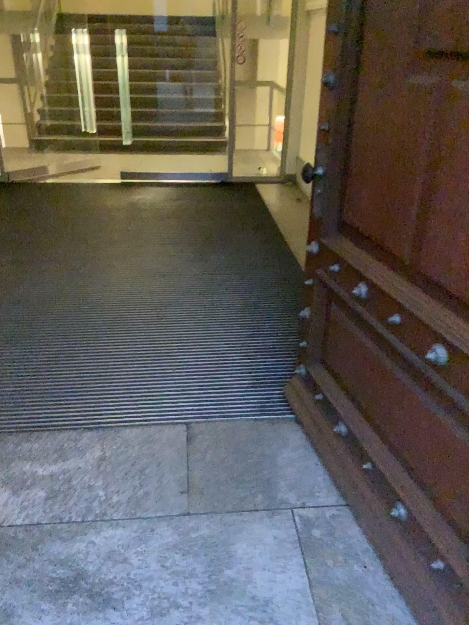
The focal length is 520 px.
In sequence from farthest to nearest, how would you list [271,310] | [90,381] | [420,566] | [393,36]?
[271,310], [90,381], [420,566], [393,36]

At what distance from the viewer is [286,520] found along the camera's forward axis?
70.9 inches

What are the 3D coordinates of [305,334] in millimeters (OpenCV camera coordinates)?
(317, 127, 2287)

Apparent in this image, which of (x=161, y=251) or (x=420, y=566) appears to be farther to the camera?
(x=161, y=251)

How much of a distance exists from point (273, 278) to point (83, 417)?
1.77 m

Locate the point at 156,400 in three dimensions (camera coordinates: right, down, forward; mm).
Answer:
(-354, 435, 2381)

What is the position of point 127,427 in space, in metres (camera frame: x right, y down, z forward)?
(-0.45, 0.52, 2.21)

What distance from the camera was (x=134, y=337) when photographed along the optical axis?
289 centimetres

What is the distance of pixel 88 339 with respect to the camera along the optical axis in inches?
113

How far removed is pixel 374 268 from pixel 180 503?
1064mm

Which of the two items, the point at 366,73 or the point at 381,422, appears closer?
the point at 366,73

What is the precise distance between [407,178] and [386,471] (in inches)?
36.6

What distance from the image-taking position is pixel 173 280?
3553mm

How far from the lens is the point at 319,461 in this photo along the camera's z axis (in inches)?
80.6

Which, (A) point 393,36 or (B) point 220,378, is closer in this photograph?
(A) point 393,36

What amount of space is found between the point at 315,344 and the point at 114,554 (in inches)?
44.0

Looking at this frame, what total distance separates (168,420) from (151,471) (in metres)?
0.30

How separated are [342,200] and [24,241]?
10.1 ft

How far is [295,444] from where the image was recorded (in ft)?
7.02

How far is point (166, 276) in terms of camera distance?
362cm

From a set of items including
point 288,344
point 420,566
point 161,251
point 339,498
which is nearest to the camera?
point 420,566

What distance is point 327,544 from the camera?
5.63 ft

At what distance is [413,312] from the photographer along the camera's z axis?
147cm
